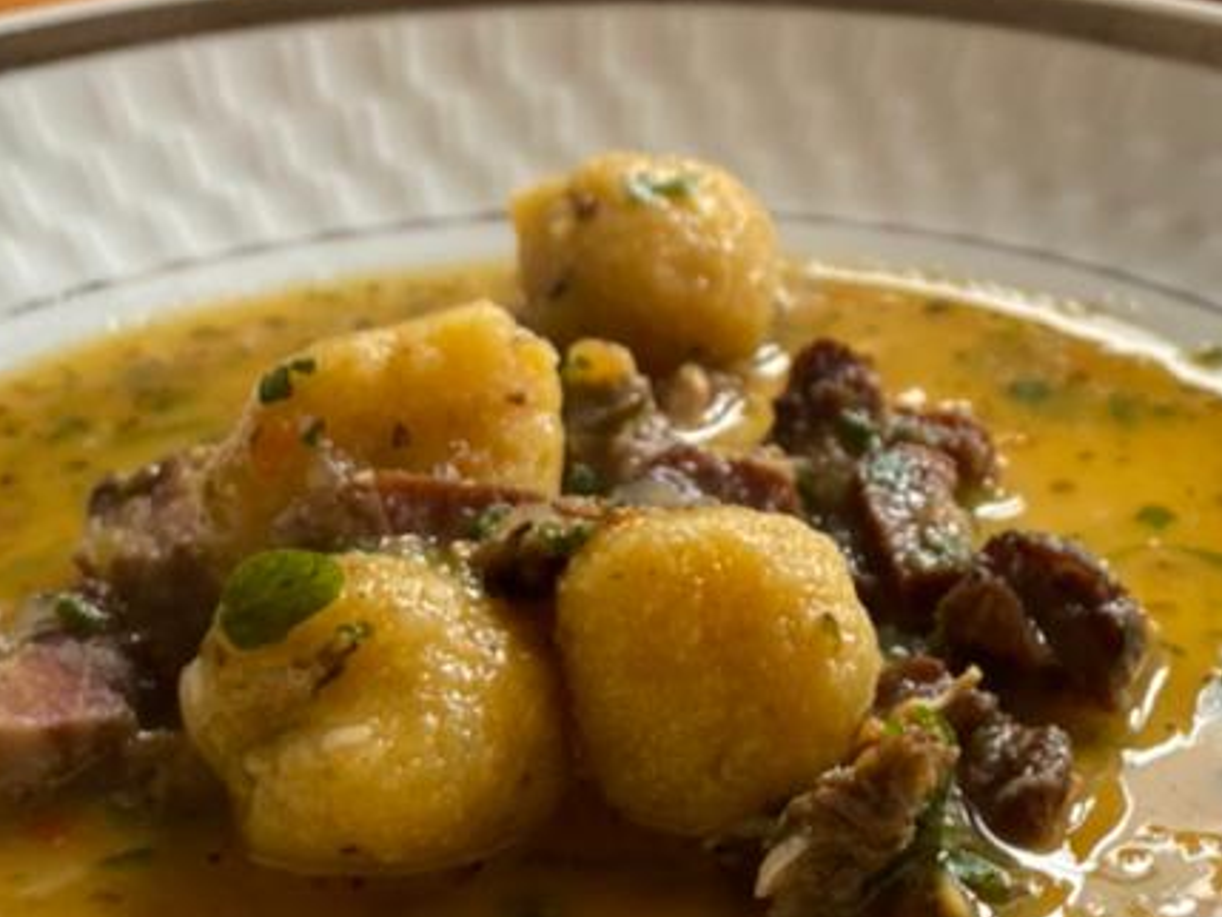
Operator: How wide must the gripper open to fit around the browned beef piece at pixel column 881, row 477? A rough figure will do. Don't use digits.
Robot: two centimetres
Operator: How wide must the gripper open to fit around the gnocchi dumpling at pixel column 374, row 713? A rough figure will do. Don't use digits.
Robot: three centimetres
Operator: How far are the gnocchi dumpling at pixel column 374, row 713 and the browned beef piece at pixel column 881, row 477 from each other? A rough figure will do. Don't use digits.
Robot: seven centimetres
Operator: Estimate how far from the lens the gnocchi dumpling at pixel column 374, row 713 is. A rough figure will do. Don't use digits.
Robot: thirty-six centimetres
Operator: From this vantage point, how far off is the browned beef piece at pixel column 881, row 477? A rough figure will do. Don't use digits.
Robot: forty-two centimetres
